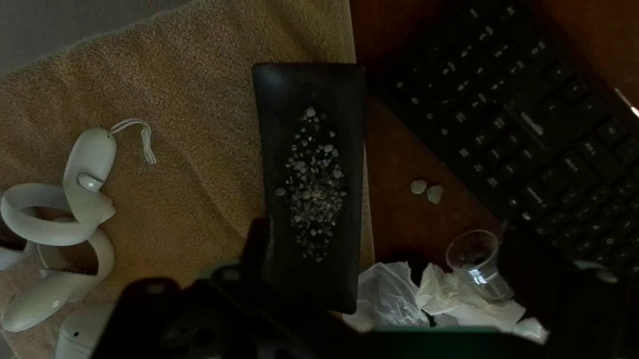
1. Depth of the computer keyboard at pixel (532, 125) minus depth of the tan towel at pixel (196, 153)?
-0.073m
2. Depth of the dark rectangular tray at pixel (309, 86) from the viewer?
0.380m
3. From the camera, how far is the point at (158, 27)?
0.406m
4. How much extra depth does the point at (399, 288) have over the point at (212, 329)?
0.313m
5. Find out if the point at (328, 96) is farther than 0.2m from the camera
yes
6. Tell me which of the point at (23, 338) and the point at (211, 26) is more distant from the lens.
the point at (23, 338)
